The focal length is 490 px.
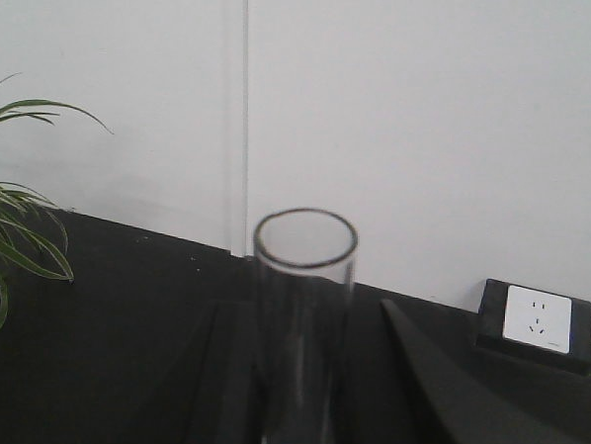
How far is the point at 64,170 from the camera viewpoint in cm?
105.7

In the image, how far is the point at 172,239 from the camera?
99.9 cm

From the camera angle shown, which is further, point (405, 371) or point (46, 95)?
point (46, 95)

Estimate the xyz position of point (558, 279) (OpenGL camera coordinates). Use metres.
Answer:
(0.407, -0.088, -0.763)

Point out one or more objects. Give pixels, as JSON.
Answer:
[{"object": "wider clear glass tube", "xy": [305, 371]}]

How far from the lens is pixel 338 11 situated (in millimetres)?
727

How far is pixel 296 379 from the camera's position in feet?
0.308

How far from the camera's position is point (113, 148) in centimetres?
98.4

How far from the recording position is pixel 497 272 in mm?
796

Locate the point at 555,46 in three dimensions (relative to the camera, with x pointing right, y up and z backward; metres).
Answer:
(0.344, 0.232, -0.643)

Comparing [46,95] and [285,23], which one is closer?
[285,23]

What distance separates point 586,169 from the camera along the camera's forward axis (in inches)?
27.07

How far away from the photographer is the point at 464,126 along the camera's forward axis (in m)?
0.724

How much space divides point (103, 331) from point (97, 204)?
0.409 meters

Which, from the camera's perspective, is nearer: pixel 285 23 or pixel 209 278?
pixel 285 23

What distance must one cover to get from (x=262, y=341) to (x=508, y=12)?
694 mm

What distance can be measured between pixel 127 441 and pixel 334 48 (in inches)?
29.33

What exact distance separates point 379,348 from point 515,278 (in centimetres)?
77.0
